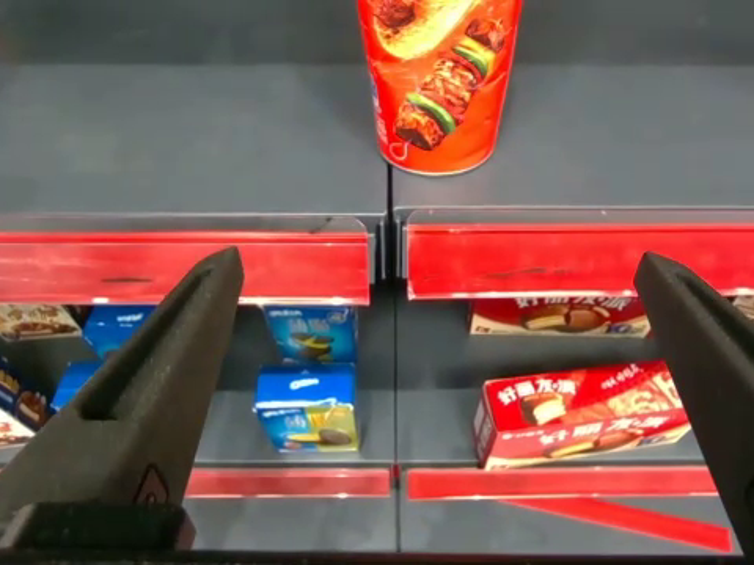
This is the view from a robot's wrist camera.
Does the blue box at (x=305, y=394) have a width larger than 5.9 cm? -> yes
